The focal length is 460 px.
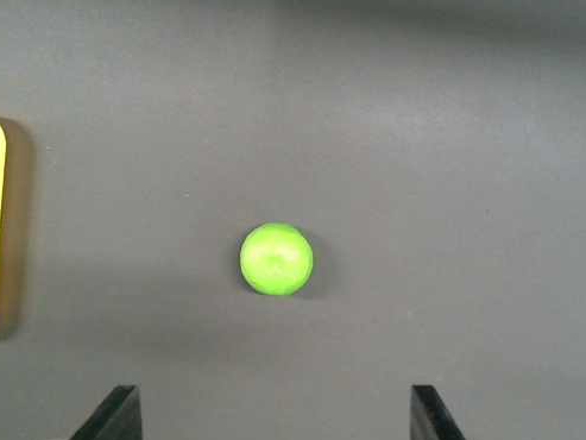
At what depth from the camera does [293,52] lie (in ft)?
1.646

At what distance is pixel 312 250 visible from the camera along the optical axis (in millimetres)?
522

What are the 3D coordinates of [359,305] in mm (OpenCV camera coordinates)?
(77, 99, 528)

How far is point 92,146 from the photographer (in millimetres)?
518

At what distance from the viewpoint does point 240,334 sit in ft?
1.759

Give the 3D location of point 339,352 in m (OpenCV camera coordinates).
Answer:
(0.055, 0.156, 0.535)

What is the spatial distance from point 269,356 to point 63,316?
24.8cm

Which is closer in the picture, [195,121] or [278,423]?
[195,121]

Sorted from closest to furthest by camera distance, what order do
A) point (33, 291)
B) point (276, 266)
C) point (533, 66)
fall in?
point (276, 266), point (533, 66), point (33, 291)

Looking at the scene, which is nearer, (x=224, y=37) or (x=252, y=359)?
(x=224, y=37)

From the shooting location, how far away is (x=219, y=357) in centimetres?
54.0

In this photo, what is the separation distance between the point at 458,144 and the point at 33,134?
0.472 metres

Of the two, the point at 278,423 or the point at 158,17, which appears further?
the point at 278,423

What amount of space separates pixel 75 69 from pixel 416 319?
47.4cm

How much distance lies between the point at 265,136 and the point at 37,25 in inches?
10.81

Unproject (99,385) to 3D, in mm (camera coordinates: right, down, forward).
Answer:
(-235, 201, 548)

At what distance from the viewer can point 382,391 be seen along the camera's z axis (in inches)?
21.19

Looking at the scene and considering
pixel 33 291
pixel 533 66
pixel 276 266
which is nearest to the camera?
pixel 276 266

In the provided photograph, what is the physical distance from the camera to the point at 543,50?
49.3 centimetres

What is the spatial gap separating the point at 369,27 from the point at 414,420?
44.8 cm

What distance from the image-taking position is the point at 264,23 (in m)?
0.499

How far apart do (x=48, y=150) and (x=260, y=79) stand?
252mm

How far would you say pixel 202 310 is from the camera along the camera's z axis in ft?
1.753
